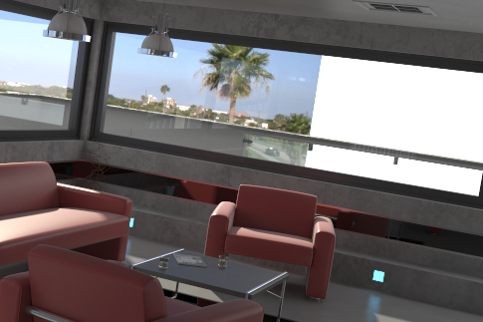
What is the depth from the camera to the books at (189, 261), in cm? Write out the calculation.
Opposite edges: (174, 258), (204, 261)
True size across the line of sight ≈ 24.4 cm
Size in the image = sqrt((204 - 174)^2 + (261 - 258)^2) = 30 px
Focal length ≈ 880 px
Depth = focal length * true size / size in the image = 880 * 24.4 / 30 = 715.7 cm
